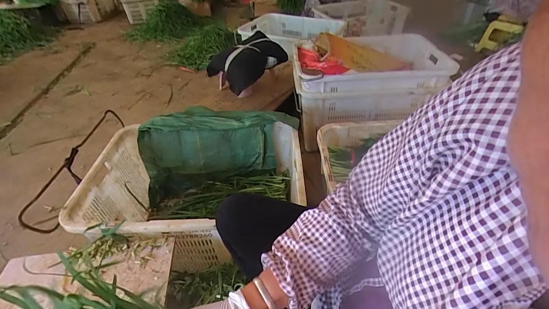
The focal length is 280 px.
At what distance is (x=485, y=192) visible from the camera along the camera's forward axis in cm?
22.7

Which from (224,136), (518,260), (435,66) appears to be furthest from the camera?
(435,66)

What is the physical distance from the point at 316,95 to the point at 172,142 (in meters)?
0.626

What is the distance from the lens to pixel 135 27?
2271 mm

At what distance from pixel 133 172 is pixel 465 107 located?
3.571 ft

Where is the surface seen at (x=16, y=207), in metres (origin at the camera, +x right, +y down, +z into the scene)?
(-1.127, 0.232, 1.205)

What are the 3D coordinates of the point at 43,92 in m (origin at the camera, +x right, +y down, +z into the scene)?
(-1.557, -0.417, 1.865)

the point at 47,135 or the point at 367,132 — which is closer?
the point at 367,132

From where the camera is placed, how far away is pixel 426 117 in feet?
0.967

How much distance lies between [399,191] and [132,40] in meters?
2.447

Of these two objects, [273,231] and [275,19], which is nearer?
[273,231]

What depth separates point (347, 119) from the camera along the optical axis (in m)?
1.331

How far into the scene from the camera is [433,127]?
26.5cm

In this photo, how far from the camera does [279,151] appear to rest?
1121 mm

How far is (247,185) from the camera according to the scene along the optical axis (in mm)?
1116

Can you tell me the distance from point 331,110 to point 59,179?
126.0 centimetres

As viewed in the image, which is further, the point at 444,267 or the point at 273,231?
the point at 273,231

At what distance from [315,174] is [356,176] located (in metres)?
0.910

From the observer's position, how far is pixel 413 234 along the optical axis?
0.294 metres

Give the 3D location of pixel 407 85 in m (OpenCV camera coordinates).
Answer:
(0.584, -0.304, 1.209)

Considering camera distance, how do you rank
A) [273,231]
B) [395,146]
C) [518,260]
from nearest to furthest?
[518,260] → [395,146] → [273,231]

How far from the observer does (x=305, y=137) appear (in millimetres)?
1404

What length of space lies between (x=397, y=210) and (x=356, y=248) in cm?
10.4
